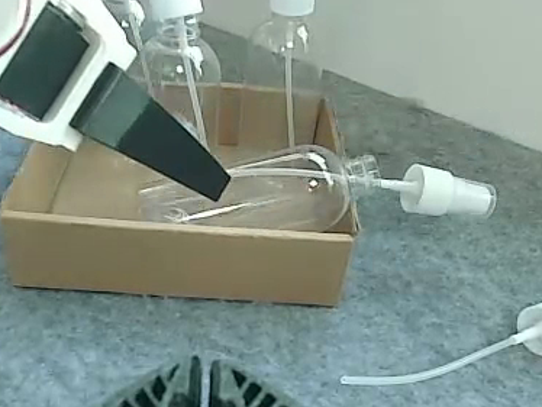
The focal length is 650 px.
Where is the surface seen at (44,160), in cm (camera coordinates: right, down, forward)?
(-11.7, -2.2, 33.5)

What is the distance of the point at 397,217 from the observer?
374 mm

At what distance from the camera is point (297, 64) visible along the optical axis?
348mm

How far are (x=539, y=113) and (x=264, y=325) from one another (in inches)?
10.59

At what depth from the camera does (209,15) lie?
1.970ft

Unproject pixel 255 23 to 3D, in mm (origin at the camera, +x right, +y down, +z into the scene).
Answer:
(-13, -153, 571)

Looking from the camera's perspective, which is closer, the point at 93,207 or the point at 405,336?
the point at 405,336

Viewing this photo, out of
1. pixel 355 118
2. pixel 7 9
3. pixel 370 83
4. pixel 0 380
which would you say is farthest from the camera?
pixel 370 83

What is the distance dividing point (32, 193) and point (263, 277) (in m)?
0.121

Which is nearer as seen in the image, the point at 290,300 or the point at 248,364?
the point at 248,364

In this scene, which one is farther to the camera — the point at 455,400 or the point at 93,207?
the point at 93,207

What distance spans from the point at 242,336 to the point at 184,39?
0.135 m

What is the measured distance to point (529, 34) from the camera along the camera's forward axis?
43.6 cm

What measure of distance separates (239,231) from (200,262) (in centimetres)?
2.4

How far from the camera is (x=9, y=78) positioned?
0.187 m

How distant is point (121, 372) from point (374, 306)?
0.122 m

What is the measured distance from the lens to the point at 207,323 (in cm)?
28.8

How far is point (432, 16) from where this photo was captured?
0.472 metres

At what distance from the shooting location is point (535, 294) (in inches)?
12.94

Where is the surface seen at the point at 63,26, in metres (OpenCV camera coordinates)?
(-0.061, -0.051, 0.193)

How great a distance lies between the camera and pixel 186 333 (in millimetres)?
281

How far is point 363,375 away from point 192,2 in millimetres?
176

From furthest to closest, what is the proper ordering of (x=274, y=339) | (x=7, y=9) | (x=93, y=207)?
(x=93, y=207)
(x=274, y=339)
(x=7, y=9)
